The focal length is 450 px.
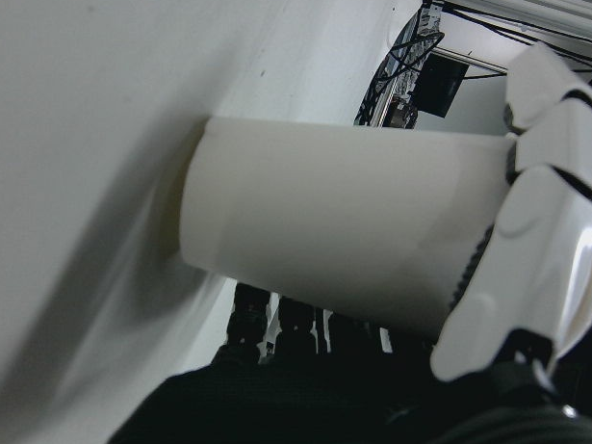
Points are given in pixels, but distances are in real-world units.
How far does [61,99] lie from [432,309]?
95 millimetres

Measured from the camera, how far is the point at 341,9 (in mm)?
285

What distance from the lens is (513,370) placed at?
2.81 inches

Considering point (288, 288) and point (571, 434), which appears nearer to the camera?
point (571, 434)

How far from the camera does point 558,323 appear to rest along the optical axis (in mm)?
73

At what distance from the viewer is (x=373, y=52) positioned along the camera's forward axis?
52.0 cm

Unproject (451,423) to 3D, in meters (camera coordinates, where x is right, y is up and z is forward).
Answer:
(0.025, -0.032, 0.071)

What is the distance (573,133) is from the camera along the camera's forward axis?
8.5 centimetres

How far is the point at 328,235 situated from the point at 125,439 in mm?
63

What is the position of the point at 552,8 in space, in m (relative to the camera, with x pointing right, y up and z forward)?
(0.361, 0.301, 0.626)

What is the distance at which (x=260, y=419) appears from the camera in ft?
0.274

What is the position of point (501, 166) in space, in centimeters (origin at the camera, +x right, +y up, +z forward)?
(4.9, 1.3, 10.7)

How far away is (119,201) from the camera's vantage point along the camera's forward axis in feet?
0.386

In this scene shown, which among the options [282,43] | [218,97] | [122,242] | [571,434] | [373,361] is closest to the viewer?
[571,434]

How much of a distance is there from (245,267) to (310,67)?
0.164 metres

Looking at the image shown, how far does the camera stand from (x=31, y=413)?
0.367 feet

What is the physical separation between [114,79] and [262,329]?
0.294 ft

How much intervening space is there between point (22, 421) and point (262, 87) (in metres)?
0.147

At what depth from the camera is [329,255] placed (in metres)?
0.116

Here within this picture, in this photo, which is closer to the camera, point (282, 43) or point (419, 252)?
point (419, 252)

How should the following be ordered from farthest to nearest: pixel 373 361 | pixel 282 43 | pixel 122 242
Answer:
pixel 282 43, pixel 122 242, pixel 373 361

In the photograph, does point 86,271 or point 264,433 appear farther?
point 86,271

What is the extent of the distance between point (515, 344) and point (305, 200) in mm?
60
